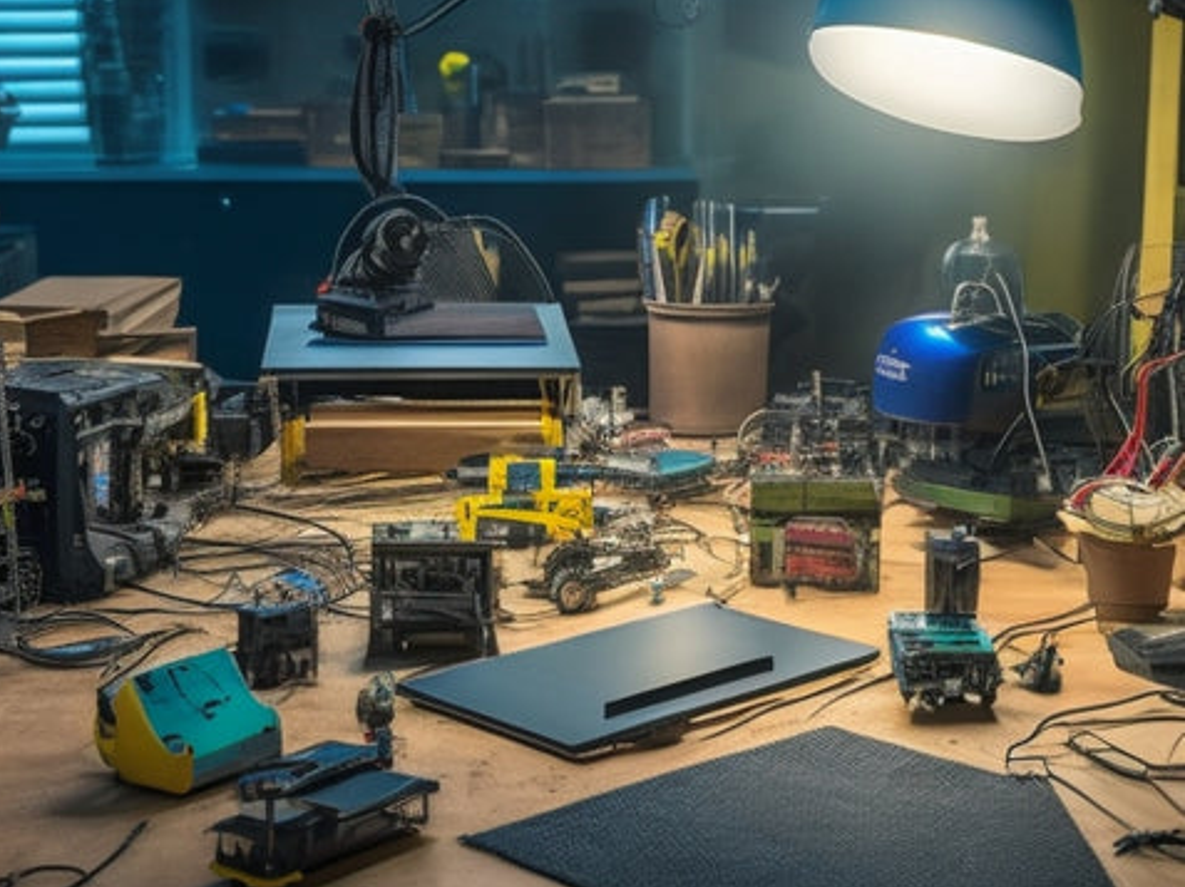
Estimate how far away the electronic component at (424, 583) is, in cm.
211.7
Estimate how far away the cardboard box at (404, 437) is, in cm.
292.8
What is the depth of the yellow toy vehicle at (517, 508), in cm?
250.6
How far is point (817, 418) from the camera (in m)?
2.951
